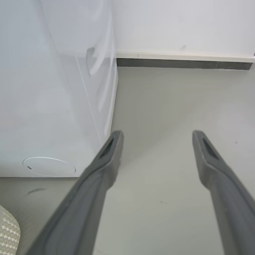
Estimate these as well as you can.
Input: what depth is the skirting board at (184,56) at
Output: It's 80.5 cm away.
Input: Tell me if the spot at pixel (119,226) is beyond 20 cm from the camera. Write 1 for yes and 0 for no.
Output: 1
Input: Given the spot at pixel (82,11) and the spot at pixel (117,18), return the one farther from the camera.
Output: Farther: the spot at pixel (117,18)
Input: The spot at pixel (64,145) — depth?
Output: 37.1 cm, roughly.
Input: How far from the camera would you say the spot at pixel (70,95) is?
Output: Depth: 26.9 cm.
Input: Is it the case that the spot at pixel (173,78) is closer to the camera than the spot at pixel (96,111)? Write 1 for yes and 0 for no.
Output: 0
Input: How far would I have to move to get from the skirting board at (184,56) to the spot at pixel (117,18) in a straight line?
Output: About 34.0 cm, straight-line.
